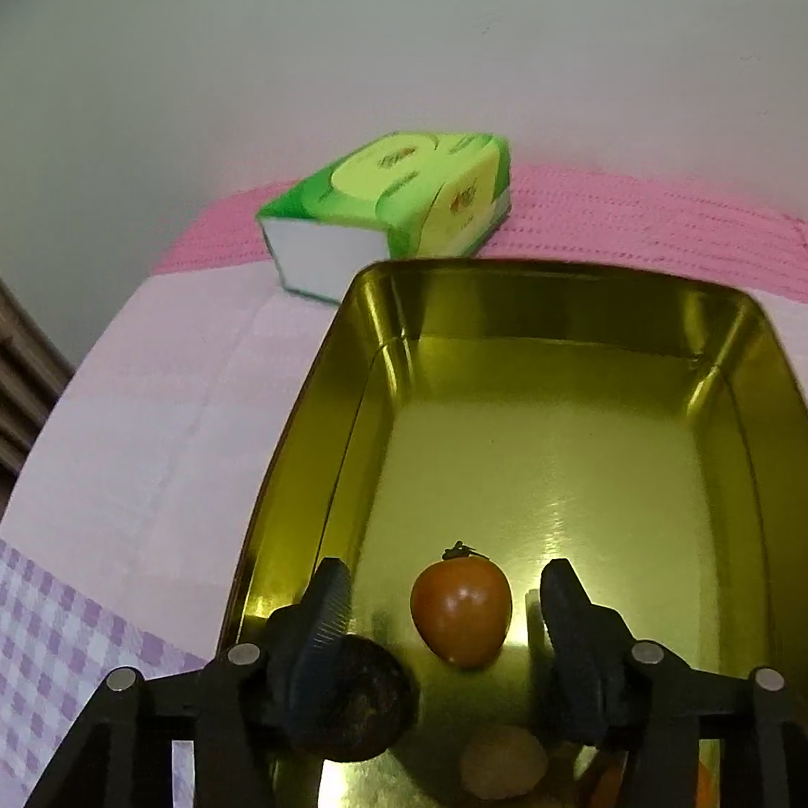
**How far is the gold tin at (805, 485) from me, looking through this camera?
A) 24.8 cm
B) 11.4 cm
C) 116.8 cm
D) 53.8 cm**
B) 11.4 cm

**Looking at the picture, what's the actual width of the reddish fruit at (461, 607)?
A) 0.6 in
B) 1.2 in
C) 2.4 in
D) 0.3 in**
B) 1.2 in

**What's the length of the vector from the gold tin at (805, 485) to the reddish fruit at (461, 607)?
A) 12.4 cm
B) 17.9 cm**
A) 12.4 cm

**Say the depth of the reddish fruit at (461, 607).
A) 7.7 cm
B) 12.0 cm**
B) 12.0 cm

